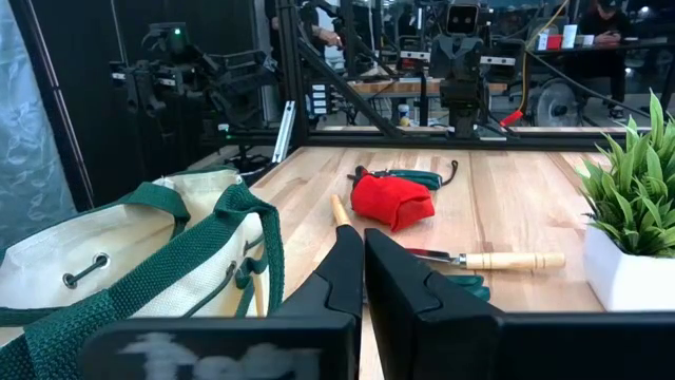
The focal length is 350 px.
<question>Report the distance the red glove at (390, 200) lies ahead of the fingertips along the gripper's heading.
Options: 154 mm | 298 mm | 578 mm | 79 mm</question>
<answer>298 mm</answer>
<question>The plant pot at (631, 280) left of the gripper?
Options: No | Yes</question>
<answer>No</answer>
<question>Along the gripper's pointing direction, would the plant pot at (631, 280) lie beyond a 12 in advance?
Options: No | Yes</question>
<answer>No</answer>
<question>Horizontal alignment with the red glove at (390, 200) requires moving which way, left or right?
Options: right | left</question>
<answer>right</answer>
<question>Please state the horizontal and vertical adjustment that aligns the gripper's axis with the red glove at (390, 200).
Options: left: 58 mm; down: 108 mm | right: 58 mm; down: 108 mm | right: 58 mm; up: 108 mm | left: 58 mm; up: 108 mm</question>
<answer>right: 58 mm; down: 108 mm</answer>
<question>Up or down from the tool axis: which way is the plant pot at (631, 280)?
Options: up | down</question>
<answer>down</answer>
